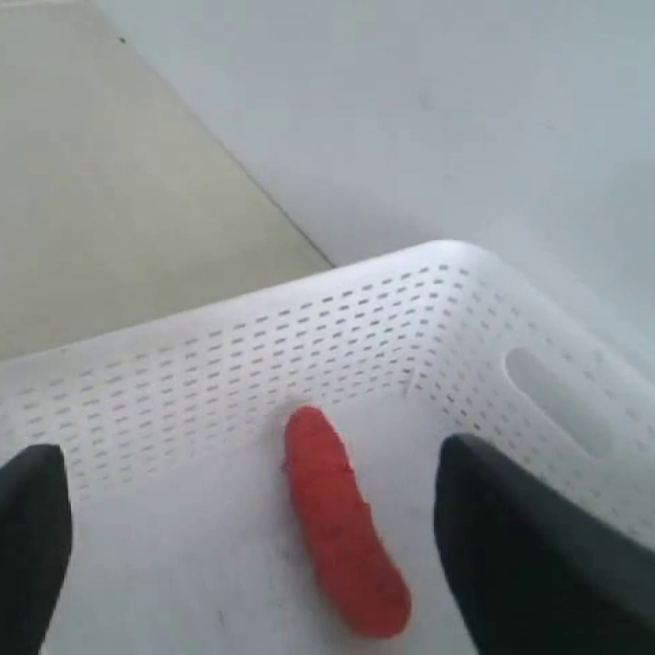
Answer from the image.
hmm, the red sausage at [344, 526]... left of my hand or right? Reply in plain English.
Answer: With respect to the fingers, the red sausage at [344, 526] is located on the right.
Question for the scene: gripper goes 30cm ahead in its facing direction — is the red sausage at [344, 526] still beyond it?
Answer: No
Where does the red sausage at [344, 526] lie vertically with respect to the gripper's line of approach, according to the wrist camera? Report lengths in centimetres. Reply in plain English.
Answer: Relative to where the jaws point in the wrist view, the red sausage at [344, 526] is 10.5cm down.
